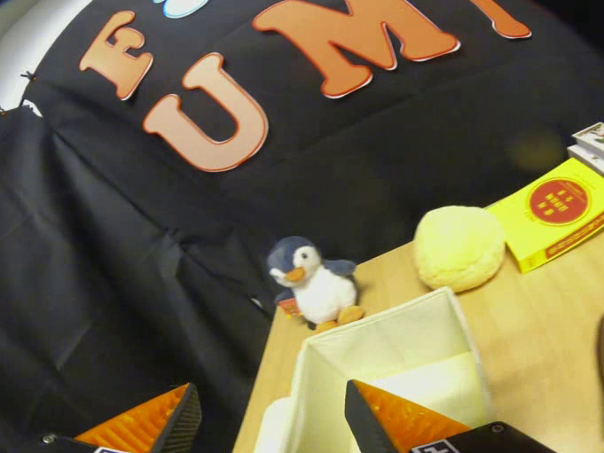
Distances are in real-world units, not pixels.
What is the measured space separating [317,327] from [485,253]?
13.65 inches

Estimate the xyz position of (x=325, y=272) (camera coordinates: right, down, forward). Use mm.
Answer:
(45, 97, 531)

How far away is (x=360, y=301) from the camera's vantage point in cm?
57.7

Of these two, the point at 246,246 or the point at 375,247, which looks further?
the point at 246,246

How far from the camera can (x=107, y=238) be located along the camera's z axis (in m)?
0.708

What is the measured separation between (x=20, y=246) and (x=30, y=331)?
0.266 meters

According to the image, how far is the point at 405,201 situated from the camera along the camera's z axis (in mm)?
683

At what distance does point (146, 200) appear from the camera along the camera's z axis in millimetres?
792

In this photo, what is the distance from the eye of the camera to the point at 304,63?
21.15 inches

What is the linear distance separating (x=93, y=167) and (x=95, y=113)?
8.06 inches

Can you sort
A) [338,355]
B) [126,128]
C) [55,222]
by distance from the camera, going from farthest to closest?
[126,128]
[55,222]
[338,355]

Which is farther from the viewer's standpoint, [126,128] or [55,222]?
[126,128]

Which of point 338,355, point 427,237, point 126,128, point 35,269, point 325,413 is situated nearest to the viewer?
point 325,413

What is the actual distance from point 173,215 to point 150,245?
0.125 meters

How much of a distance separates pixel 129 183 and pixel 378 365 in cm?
84.7

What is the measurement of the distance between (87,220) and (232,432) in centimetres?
89.0

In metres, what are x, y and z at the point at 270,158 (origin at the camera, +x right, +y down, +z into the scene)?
(-0.074, -0.193, 0.691)

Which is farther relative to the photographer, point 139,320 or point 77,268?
point 139,320

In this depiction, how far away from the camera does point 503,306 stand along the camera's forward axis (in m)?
0.360

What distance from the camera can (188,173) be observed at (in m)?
0.750

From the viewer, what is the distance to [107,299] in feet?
2.074

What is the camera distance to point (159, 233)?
82.3 centimetres

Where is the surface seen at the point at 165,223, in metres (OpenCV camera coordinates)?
(-0.415, -0.020, 0.823)
